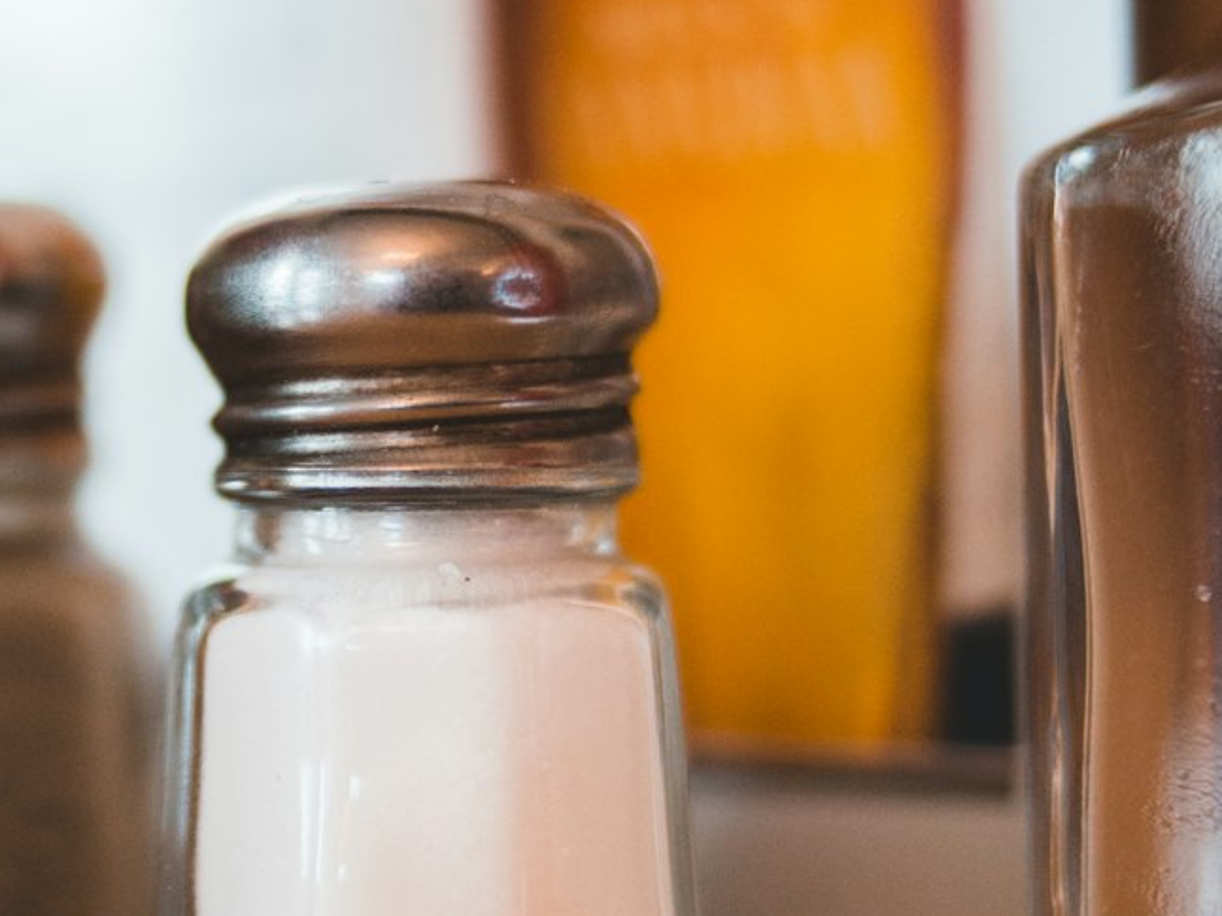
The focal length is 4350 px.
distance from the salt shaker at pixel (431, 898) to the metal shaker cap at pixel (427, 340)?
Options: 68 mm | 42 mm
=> 42 mm
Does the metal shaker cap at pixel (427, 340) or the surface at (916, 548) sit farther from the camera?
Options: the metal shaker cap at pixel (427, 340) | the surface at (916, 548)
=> the surface at (916, 548)
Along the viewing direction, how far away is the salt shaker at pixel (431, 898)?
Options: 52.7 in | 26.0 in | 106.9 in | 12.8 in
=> 12.8 in
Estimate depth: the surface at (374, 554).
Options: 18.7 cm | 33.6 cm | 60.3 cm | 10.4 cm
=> 33.6 cm
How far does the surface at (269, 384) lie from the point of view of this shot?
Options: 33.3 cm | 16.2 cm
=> 33.3 cm
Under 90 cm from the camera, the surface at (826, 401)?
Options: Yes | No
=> Yes
